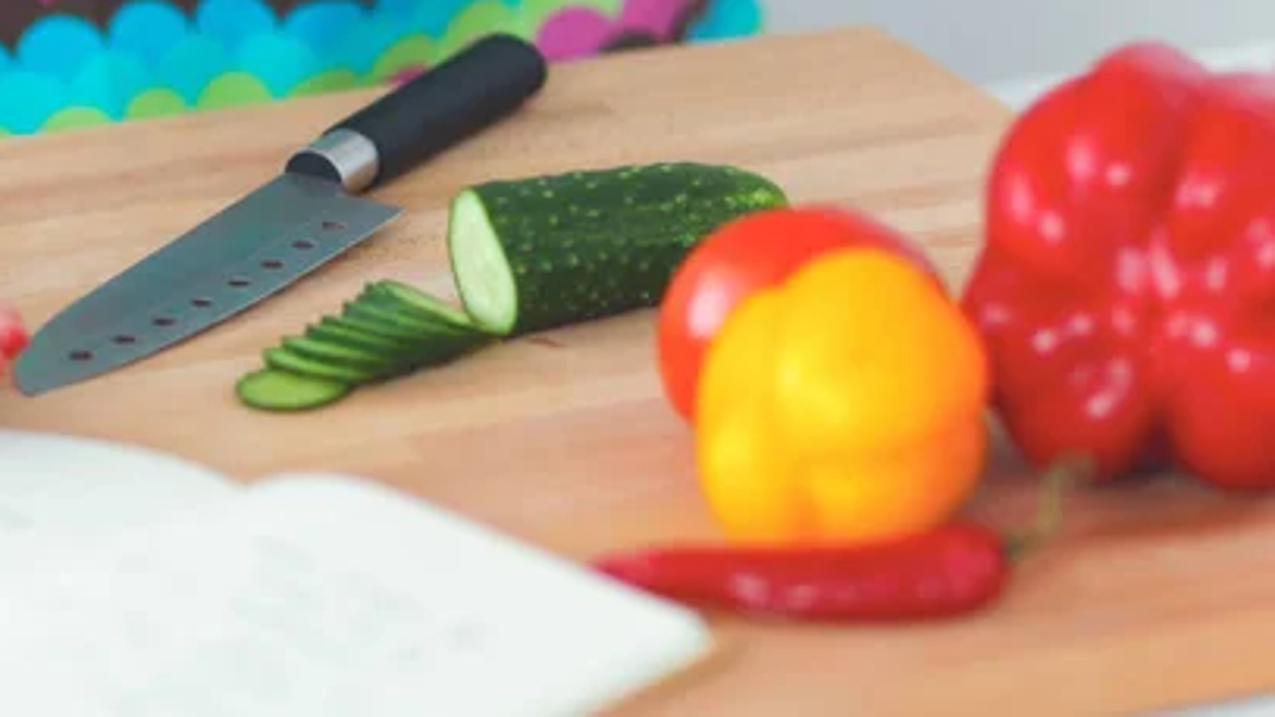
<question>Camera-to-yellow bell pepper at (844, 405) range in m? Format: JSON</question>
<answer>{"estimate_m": 1.22}</answer>
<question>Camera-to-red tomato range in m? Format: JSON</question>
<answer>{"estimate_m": 1.29}</answer>
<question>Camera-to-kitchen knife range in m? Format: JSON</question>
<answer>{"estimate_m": 1.52}</answer>
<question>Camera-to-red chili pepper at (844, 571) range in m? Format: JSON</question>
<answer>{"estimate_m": 1.21}</answer>
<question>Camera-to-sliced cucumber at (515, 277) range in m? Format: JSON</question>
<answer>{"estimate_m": 1.40}</answer>
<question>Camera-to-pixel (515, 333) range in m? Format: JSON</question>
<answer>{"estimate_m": 1.42}</answer>
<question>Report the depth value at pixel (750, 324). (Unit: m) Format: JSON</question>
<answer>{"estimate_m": 1.25}</answer>
